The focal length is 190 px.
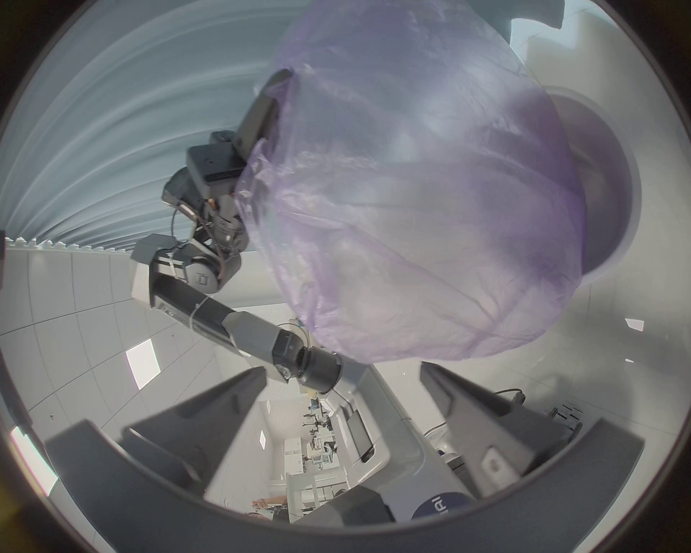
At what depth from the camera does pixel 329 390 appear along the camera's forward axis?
0.327 m

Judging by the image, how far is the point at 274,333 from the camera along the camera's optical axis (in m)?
0.333

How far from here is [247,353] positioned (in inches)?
11.23

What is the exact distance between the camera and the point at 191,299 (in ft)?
0.912

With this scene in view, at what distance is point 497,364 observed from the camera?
369 millimetres

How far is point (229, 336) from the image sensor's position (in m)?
0.285

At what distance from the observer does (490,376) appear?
1.275 feet

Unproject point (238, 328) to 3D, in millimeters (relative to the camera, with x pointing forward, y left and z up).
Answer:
(293, 185, -90)

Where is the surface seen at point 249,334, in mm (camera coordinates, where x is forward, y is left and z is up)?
(301, 168, -101)

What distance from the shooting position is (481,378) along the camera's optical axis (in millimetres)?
417

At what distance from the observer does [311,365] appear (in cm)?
33.6
